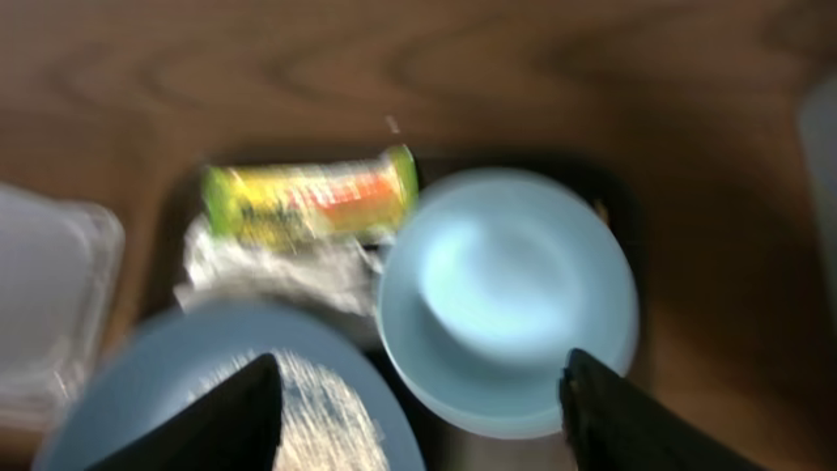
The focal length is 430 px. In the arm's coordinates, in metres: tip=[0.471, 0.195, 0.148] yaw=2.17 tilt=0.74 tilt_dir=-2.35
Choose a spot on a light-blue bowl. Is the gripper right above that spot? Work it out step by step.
Light-blue bowl: at (510, 288)
Spot straight below the gripper: (458, 373)
Offset right in the picture ≈ 0.029 m
Offset up in the picture ≈ 0.047 m
Picture right, in the arm's axes = (cos(yaw), sin(yaw)) = (cos(2.17), sin(2.17)) = (-0.564, 0.826)
Picture up, in the arm's axes = (-sin(yaw), cos(yaw)) = (-0.826, -0.564)
Move = offset right × picture right + offset up × picture up = 0.029 × (-0.564, 0.826) + 0.047 × (-0.826, -0.564) = (-0.055, -0.003) m
New position = tip + move = (0.471, 0.195) + (-0.055, -0.003) = (0.416, 0.192) m
Distance to move = √((-0.055)² + (-0.003)²) = 0.055 m
Lined up (within 0.02 m)? 0.055 ≥ 0.02, so no
